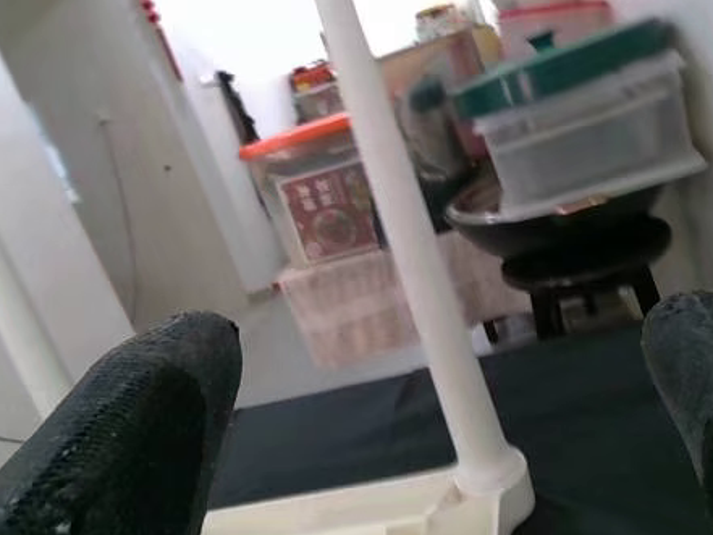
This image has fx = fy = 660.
Q1. For the log: distance between the point at (367,134) and the point at (485,120), in meters? No need to be exact. Return JSON.
A1. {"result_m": 0.53}

Q2. Tell me the distance between the point at (645,65) and the point at (413,236). Use meters. No need to be exact. Return JSON.
A2. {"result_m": 0.56}

Q3. I need to know which of the point at (645,65) and the point at (364,461) is farther from the camera. Return JSON.
A3. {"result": "point at (645,65)"}

Q4. How far is it from the point at (398,487) over to the point at (660,333), in meters? No need to be exact. Return JSON.
A4. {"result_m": 0.43}

Q5. Depth to the point at (367,134), please. Use meters. No need to be exact. Return JSON.
A5. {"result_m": 0.41}

Q6. Is it the case that the point at (485,120) lies farther from the camera than the point at (413,236)? Return JSON.
A6. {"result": true}

Q7. Determine the additional camera distance of the point at (398,487) over the point at (660,333). Use meters. No need to be exact. Return JSON.
A7. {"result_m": 0.40}

